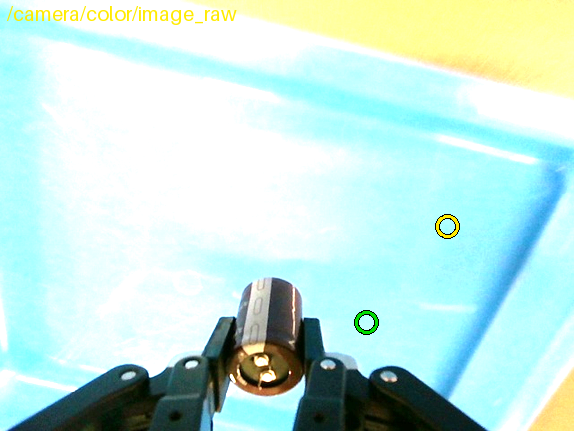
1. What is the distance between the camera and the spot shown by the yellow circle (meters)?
0.175m
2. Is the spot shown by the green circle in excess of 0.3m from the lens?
no
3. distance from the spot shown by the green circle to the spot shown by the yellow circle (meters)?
0.071m
